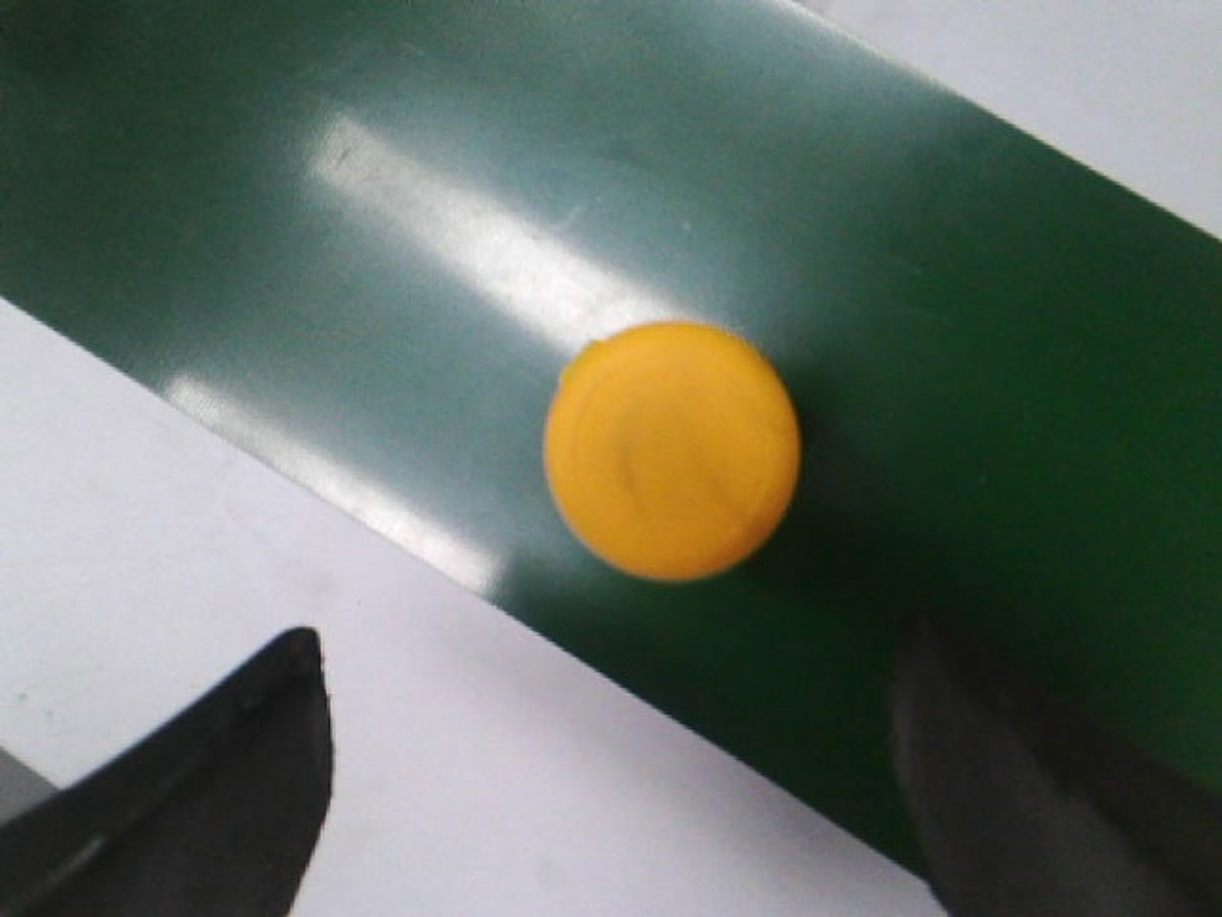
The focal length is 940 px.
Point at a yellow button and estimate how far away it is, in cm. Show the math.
Position in the image: (669, 449)
Endpoints: (674, 321), (674, 581)
Span in the image = 581 - 321 = 260 px
Actual span: about 4.4 cm
Depth = focal length * actual span / span in the image = 940 * 4.4 / 260 = 15.9 cm
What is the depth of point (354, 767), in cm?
29.6
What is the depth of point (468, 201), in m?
0.213
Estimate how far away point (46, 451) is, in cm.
30.1
